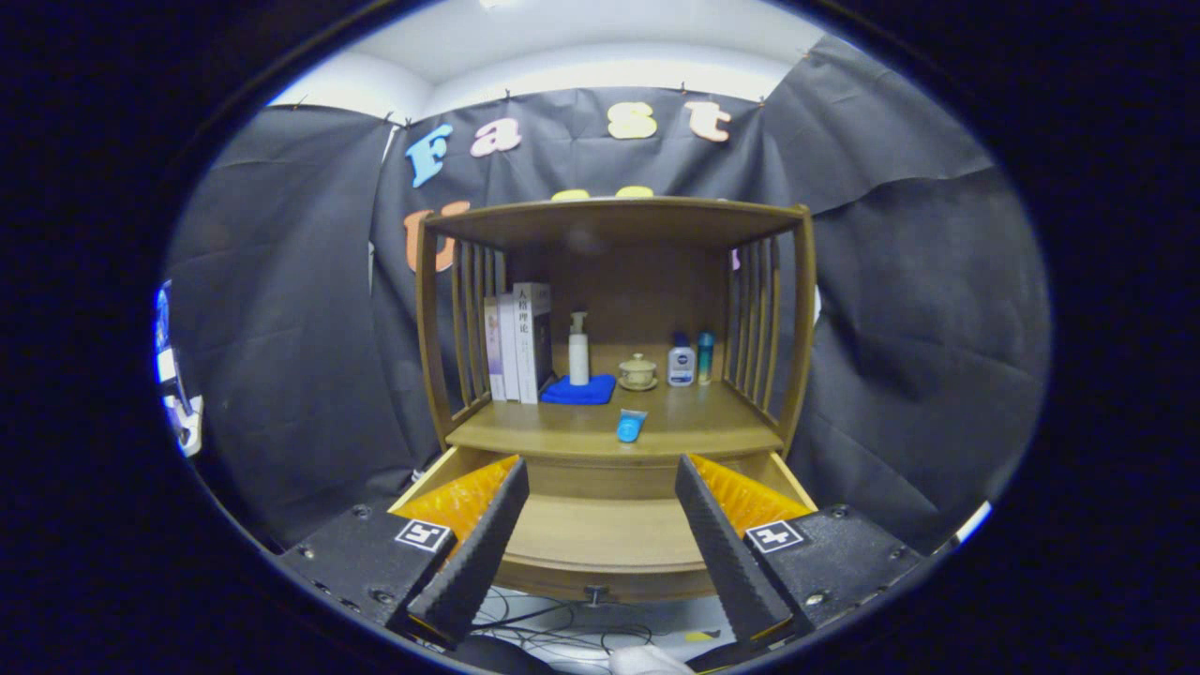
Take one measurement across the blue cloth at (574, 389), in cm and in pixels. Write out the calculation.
Real size ≈ 14.2 cm
Edges: (546, 389), (613, 389)
Size in pixels = 613 − 546 = 67 px
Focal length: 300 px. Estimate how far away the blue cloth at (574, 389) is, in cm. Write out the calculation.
Depth = focal length × real size / size in pixels = 300 × 14.2 / 67 = 63.6 cm
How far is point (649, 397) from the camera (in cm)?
62.8
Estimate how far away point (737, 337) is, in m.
0.624
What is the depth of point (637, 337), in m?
0.712
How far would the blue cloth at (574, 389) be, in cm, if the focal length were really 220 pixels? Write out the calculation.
Depth = focal length × real size / size in pixels = 220 × 14.2 / 67 = 46.6 cm
